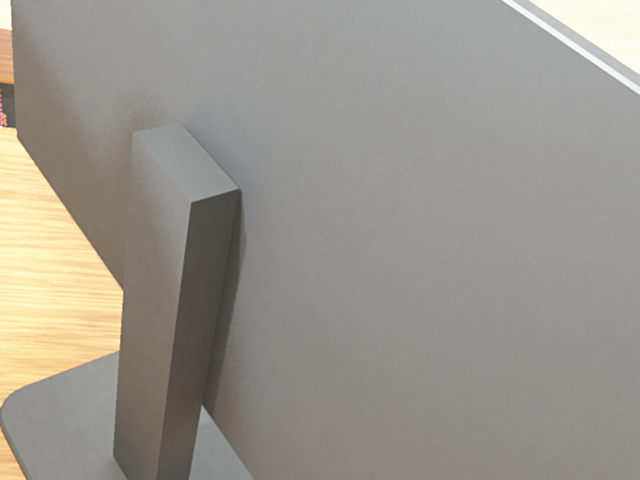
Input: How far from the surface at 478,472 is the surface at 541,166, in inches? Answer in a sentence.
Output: Going straight from the surface at 541,166 to the surface at 478,472 covers 4.8 inches.
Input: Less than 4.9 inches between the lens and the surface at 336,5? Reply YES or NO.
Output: NO.
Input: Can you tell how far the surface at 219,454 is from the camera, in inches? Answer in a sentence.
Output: From where the picture was taken, the surface at 219,454 is about 23.3 inches away.
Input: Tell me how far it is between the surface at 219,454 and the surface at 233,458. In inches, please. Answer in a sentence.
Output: The vector from the surface at 219,454 to the surface at 233,458 has a length of 0.4 inches.
